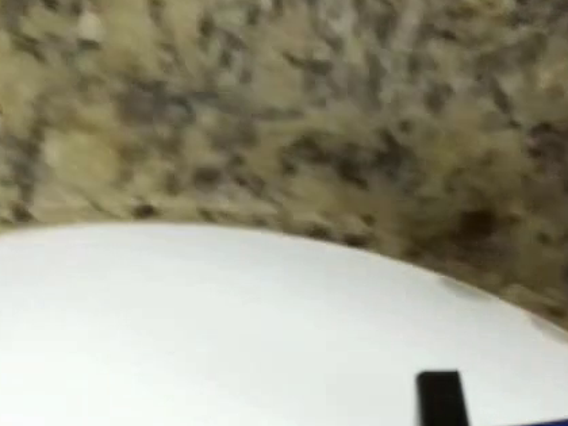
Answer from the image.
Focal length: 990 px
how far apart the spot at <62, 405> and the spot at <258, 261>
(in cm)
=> Estimated: 6.6 centimeters.
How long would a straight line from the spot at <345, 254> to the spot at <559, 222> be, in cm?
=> My estimate is 5.8 centimeters.
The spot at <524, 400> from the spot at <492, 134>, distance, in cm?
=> roughly 7.3 centimeters
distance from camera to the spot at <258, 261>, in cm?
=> Looks like 26.7 centimeters.
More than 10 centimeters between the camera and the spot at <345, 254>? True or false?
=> true
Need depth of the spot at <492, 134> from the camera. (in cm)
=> Roughly 26.1 centimeters.
